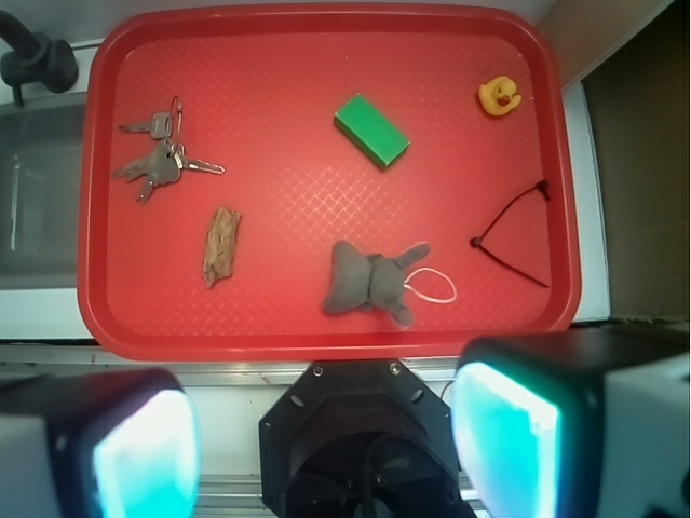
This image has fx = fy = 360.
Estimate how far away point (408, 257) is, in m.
0.26
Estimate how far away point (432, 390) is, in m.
0.30
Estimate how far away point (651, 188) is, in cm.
26.6
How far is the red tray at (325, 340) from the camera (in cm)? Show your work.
Physical size ~ 42.0 cm
Edges: (82, 186), (571, 177)
Size in the image = sqrt((571 - 82)**2 + (186 - 177)**2) = 489 px
Distance from the camera = focal length * physical size / size in the image = 360 * 42.0 / 489 = 30.9 cm
